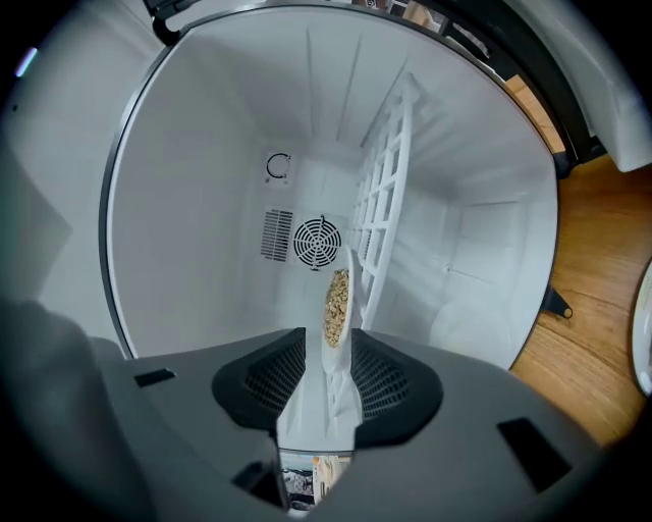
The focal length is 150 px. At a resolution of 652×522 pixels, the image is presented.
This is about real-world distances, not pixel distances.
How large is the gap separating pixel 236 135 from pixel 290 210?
5.50 inches

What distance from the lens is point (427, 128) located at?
0.14m

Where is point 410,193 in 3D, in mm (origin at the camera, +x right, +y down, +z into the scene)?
(160, -119, 258)

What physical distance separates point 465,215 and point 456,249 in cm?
6.5

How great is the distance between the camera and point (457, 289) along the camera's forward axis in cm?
21.9

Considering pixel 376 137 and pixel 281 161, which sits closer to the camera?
pixel 376 137

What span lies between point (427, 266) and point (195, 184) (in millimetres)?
390

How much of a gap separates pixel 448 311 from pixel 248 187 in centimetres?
41.0

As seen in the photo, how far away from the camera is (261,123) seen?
176mm

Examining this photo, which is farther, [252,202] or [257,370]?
[252,202]

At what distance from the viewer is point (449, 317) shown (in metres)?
0.22

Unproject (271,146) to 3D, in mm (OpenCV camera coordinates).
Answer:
(-93, -189, 225)

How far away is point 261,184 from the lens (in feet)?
0.79

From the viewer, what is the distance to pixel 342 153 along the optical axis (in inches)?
9.03

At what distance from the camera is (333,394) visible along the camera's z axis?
0.451 ft

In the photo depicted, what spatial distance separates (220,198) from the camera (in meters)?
0.17

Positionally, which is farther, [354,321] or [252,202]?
[252,202]

